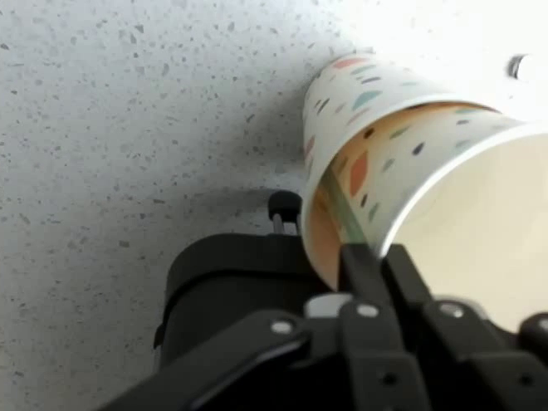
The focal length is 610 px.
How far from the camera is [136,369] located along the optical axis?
0.38 metres

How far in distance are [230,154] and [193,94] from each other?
3.7cm

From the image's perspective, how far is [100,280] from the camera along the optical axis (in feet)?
1.14

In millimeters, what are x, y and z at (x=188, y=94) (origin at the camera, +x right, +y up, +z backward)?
(-42, 55, -300)

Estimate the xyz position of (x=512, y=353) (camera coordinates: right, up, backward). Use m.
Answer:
(0.041, -0.026, -0.106)

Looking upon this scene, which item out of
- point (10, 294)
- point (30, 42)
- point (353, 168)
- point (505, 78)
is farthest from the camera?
point (10, 294)

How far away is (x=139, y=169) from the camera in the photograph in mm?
317

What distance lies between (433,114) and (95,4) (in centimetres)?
17.0

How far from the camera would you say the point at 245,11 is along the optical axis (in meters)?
0.28

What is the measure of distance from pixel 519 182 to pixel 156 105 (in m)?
0.17

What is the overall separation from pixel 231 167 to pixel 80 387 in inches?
7.22

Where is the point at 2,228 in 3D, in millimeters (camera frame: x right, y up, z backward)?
(-147, -13, -328)

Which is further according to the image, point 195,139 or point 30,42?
point 195,139

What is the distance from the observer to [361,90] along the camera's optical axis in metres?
0.23

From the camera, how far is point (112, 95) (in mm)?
297

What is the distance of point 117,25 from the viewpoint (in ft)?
0.93

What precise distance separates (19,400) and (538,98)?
1.173 ft

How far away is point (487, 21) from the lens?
295 mm

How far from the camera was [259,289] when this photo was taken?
241mm

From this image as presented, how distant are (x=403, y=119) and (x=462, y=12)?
0.403 feet

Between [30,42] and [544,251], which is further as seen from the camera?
[30,42]

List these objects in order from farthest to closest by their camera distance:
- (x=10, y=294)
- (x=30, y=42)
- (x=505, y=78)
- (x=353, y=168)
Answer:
(x=10, y=294), (x=505, y=78), (x=30, y=42), (x=353, y=168)

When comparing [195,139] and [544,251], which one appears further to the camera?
[195,139]
